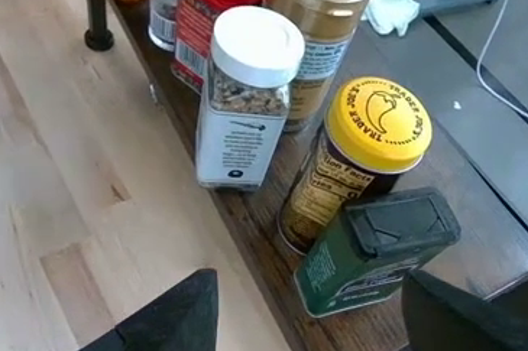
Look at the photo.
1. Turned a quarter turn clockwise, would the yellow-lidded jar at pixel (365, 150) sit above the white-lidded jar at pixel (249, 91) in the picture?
No.
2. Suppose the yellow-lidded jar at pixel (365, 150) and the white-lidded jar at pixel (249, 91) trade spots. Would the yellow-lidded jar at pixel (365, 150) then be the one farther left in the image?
Yes.
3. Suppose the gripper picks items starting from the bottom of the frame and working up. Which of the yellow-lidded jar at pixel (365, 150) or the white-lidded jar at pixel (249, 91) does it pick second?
The white-lidded jar.
